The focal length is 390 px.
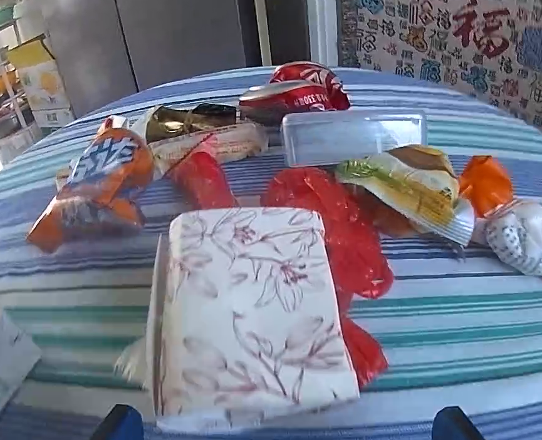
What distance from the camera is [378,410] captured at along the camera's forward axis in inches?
5.51

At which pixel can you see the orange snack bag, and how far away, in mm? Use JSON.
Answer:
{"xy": [92, 191], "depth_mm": 201}

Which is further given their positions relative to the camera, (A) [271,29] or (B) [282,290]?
(A) [271,29]

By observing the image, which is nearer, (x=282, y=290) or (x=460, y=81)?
(x=282, y=290)

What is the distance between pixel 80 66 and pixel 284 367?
141.8 centimetres

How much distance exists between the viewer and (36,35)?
1.468 metres

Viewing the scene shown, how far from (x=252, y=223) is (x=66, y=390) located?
0.410 ft

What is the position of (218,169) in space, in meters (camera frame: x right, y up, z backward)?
(-0.033, 0.033, -0.243)

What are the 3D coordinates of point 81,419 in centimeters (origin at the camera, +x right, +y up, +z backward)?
(-9.1, -8.9, -14.8)

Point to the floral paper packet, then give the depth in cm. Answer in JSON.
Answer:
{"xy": [248, 332], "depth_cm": 12.8}

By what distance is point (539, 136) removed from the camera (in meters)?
0.321

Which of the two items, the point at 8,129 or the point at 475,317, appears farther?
the point at 8,129

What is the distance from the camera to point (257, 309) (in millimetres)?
133

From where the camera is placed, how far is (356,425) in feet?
0.447

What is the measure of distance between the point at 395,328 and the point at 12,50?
195.0 centimetres

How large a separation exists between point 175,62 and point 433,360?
3.447 feet

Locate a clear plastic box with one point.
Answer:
(351, 133)

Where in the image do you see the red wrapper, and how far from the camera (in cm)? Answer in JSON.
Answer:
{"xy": [343, 240], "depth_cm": 17.6}

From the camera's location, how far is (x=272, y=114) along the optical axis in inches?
10.84

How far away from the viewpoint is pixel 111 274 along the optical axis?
0.216 m

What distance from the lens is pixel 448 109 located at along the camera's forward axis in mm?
358
